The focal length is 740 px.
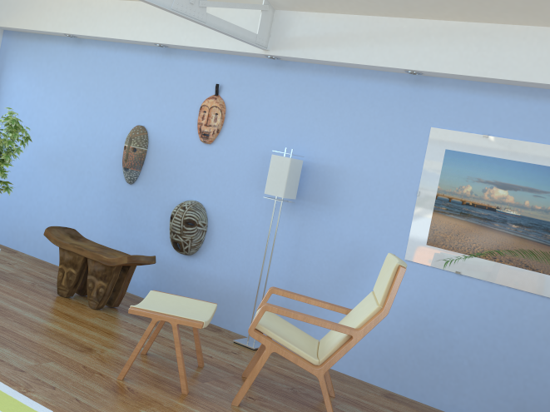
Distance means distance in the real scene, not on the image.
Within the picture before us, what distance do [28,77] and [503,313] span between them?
5232 mm

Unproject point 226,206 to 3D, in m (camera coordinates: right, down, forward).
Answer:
(-0.40, 0.01, 6.04)

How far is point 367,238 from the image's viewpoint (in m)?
5.34

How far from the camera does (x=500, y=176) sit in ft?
15.9

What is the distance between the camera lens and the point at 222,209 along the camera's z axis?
19.9 ft

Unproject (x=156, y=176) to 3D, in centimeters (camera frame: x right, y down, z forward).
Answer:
(-105, -26, 648)

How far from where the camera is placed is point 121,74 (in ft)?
22.3

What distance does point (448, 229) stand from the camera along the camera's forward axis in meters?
5.01

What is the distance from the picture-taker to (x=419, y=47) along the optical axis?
4971 mm

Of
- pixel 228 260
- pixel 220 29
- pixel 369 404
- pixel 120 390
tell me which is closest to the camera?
pixel 120 390

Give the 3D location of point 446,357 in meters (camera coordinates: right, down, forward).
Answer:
(1.14, 1.01, 4.99)

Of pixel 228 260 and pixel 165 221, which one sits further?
pixel 165 221

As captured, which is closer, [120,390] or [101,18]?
[120,390]

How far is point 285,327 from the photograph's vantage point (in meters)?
4.69

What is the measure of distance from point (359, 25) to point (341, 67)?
1.29 feet

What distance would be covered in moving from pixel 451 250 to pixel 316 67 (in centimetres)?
174

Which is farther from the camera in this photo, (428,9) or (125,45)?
(125,45)

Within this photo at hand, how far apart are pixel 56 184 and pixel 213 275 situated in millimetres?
2121

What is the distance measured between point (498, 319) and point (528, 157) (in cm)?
106

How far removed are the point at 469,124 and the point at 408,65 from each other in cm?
58

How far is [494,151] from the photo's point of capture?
4.86 metres

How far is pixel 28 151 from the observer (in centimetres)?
744

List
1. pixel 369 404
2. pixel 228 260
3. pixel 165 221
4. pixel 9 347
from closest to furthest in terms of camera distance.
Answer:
pixel 9 347 < pixel 369 404 < pixel 228 260 < pixel 165 221
